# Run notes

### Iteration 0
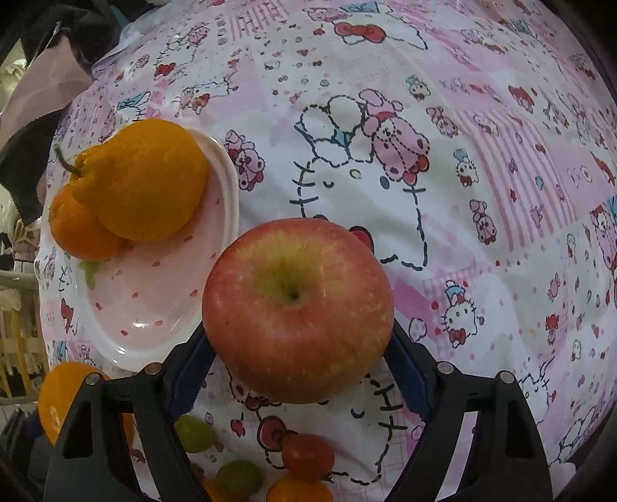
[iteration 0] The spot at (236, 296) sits eight centimetres from the camera.
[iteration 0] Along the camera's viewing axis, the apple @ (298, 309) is eight centimetres out.

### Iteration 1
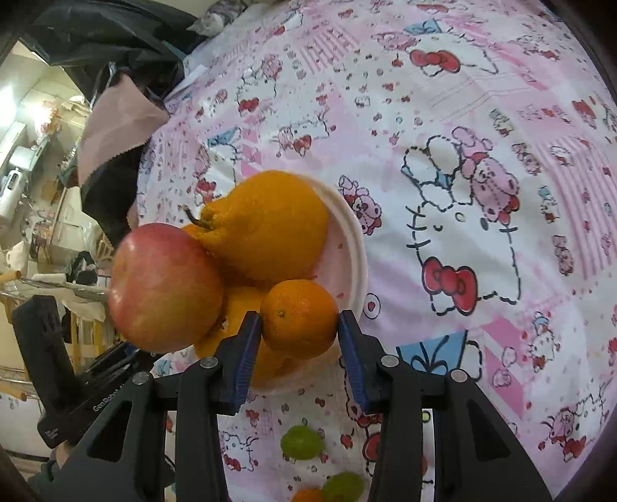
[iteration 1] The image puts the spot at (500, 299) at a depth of eleven centimetres.

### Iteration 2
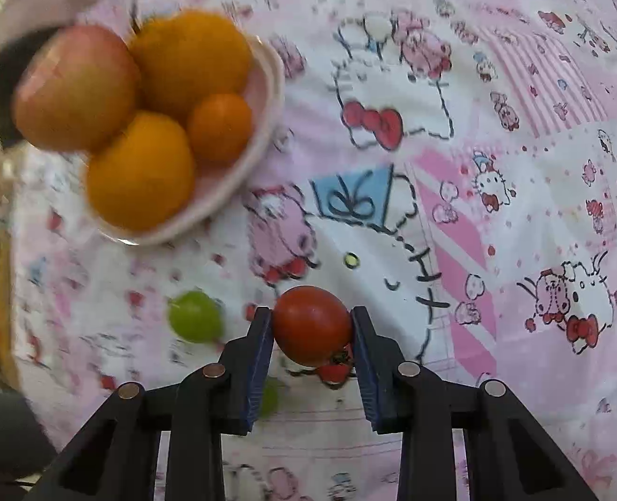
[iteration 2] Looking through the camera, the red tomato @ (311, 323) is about eleven centimetres away.
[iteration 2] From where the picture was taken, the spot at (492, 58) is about fourteen centimetres away.
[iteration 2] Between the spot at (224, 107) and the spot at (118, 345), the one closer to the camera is the spot at (224, 107).
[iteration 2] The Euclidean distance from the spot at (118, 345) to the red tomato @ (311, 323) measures seventeen centimetres.
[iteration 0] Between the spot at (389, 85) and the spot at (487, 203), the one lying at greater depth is the spot at (389, 85).
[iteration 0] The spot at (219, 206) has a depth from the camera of fifteen centimetres.
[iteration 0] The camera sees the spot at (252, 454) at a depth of twelve centimetres.
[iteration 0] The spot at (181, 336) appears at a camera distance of thirteen centimetres.
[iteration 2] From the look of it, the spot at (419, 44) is seventeen centimetres from the camera.
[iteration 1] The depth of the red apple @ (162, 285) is eleven centimetres.
